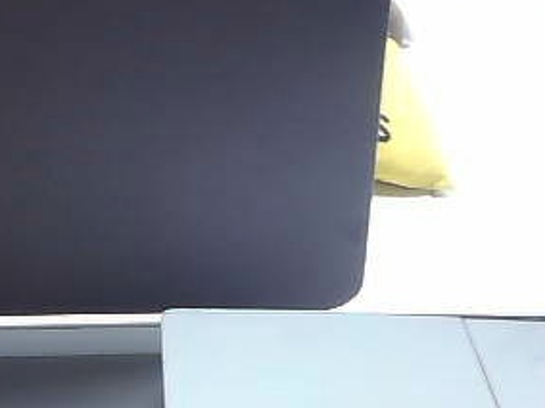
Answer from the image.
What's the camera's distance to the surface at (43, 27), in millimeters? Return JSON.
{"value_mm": 589}
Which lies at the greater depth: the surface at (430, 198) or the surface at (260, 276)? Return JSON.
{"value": "surface at (430, 198)"}
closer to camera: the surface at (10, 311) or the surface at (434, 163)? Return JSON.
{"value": "surface at (10, 311)"}
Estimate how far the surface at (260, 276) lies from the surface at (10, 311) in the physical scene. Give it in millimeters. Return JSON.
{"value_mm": 212}
